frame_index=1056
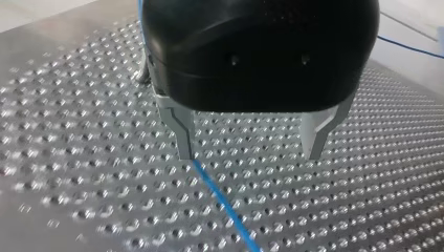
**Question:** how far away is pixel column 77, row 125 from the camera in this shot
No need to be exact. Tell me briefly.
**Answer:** Looks like 261 mm.

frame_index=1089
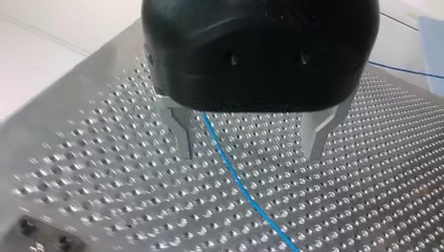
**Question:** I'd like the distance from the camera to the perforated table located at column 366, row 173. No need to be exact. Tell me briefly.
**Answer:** I'd say 453 mm.

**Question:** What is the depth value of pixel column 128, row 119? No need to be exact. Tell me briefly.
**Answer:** The camera is 363 mm from pixel column 128, row 119.

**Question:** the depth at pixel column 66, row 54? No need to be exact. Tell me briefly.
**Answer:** About 1461 mm from the camera.

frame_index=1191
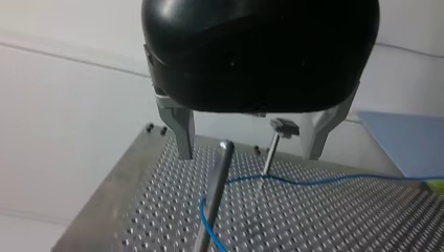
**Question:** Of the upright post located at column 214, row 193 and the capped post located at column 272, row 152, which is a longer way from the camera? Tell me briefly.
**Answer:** The capped post is the farther one.

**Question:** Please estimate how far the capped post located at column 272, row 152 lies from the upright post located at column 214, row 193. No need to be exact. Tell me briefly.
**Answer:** They're about 351 mm apart.

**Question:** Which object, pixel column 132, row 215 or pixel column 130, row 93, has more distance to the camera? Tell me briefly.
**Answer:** I think pixel column 130, row 93.

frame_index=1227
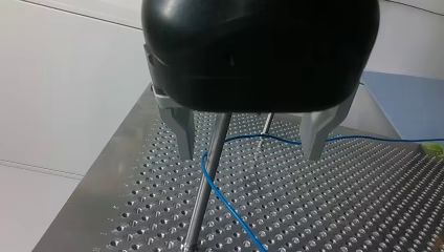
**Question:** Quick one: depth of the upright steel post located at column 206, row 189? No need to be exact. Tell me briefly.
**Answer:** Close to 280 mm.

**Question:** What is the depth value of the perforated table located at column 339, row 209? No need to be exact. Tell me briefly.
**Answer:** It's 447 mm away.

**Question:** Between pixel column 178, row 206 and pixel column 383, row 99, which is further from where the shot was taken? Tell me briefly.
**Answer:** Pixel column 383, row 99.

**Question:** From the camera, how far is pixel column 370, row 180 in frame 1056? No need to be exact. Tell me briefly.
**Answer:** Pixel column 370, row 180 in frame 1056 sits about 364 mm away.

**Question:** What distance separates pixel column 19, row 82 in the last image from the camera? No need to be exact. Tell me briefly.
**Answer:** The depth is 1178 mm.

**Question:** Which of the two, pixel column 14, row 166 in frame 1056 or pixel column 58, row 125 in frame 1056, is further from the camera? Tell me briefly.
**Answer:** Pixel column 58, row 125 in frame 1056 sits farther back.

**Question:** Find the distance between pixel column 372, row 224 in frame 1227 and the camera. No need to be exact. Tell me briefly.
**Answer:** Maybe 434 mm.

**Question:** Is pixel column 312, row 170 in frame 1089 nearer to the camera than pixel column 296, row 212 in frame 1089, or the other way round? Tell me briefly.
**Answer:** It looks like pixel column 296, row 212 in frame 1089 is nearer.

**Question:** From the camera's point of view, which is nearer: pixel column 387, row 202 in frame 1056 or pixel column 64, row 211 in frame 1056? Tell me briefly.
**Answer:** Pixel column 64, row 211 in frame 1056 is nearer the lens.

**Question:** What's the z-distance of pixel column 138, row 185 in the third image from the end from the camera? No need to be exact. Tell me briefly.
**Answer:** That's 307 mm.

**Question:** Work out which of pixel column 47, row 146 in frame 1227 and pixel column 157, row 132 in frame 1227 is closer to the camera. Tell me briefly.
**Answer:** Pixel column 157, row 132 in frame 1227 is closer to the camera.

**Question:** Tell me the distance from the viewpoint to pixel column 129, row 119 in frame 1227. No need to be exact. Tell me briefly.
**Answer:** Somewhere near 528 mm.

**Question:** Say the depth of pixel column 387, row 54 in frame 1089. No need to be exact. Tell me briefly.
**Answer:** Close to 1177 mm.

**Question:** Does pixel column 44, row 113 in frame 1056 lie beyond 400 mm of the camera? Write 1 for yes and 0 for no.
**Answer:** 0

